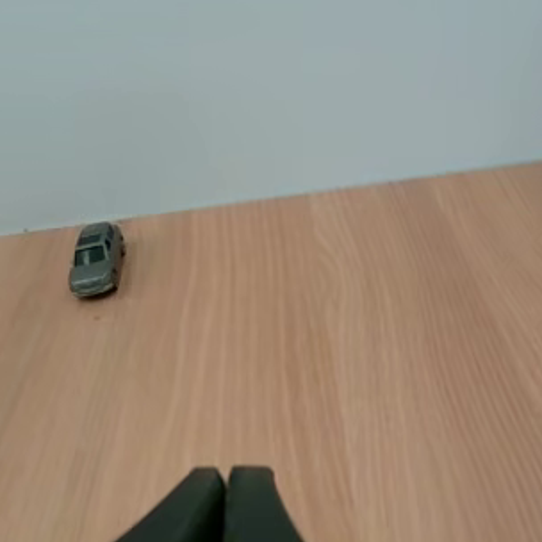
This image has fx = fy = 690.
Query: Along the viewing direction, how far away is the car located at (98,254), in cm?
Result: 41.2 cm.
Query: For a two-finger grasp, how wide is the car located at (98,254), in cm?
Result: 2.8 cm.
